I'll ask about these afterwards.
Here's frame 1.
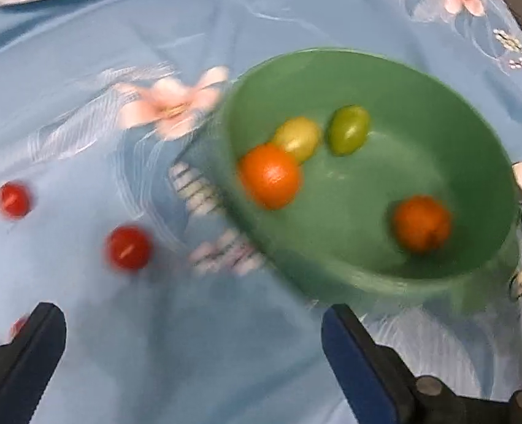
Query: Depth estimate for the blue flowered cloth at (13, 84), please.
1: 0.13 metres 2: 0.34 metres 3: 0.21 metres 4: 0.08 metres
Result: 2: 0.34 metres
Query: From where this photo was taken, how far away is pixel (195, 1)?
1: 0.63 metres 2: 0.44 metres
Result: 2: 0.44 metres
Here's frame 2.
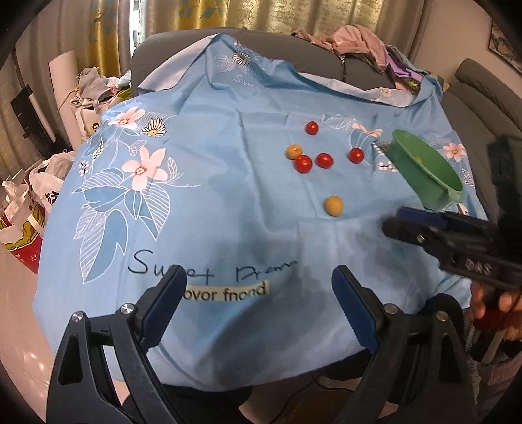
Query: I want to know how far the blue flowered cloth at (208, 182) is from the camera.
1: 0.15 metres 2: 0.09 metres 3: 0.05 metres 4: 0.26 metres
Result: 4: 0.26 metres
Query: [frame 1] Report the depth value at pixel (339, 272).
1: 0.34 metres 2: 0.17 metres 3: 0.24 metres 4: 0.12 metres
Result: 2: 0.17 metres
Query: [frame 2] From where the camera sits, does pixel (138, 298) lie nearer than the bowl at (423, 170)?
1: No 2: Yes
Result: 2: Yes
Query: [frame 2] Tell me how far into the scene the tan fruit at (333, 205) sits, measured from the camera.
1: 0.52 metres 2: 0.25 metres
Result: 2: 0.25 metres
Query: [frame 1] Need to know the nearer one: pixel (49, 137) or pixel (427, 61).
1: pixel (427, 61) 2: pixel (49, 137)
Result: 2: pixel (49, 137)
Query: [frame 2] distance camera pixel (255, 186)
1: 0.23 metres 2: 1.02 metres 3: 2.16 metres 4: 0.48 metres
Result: 1: 0.23 metres
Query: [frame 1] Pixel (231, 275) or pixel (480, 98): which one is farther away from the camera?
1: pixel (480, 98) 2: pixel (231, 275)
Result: 1: pixel (480, 98)
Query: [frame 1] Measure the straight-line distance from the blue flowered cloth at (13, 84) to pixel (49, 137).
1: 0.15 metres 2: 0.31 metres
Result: 1: 0.15 metres
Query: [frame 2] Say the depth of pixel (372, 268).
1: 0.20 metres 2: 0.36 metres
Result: 1: 0.20 metres
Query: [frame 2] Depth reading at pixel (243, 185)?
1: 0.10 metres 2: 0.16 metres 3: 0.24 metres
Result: 3: 0.24 metres
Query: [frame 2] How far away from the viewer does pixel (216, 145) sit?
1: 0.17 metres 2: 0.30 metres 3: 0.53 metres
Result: 2: 0.30 metres
